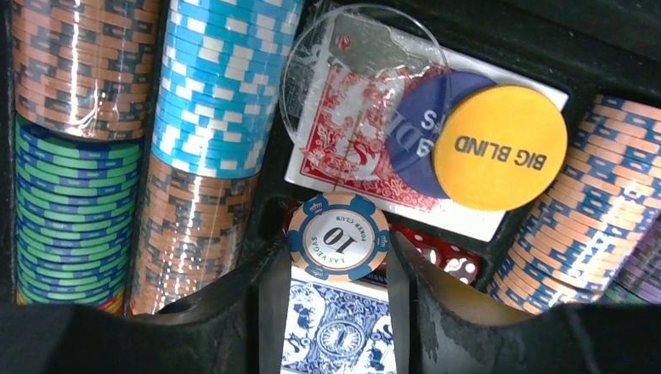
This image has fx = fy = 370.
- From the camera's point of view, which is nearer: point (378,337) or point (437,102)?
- point (437,102)
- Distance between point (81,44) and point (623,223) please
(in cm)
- 18.5 centimeters
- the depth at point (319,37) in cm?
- 12.2 centimeters
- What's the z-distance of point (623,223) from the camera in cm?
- 12.5 centimeters
